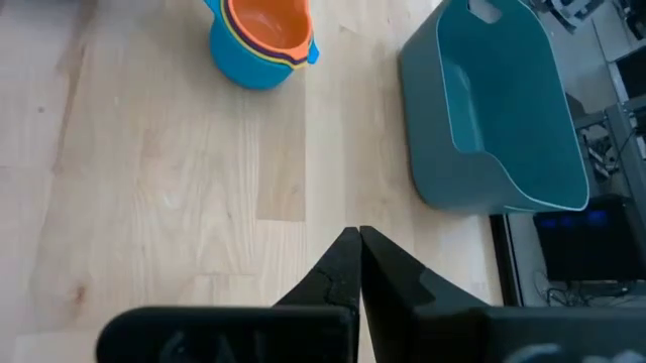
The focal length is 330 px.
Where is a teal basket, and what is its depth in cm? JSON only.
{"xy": [497, 161], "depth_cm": 28.8}
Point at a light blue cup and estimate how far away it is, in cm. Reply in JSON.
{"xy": [256, 74], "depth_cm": 27.6}
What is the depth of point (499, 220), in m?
0.458
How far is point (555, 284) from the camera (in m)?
2.085
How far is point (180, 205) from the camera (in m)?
0.248
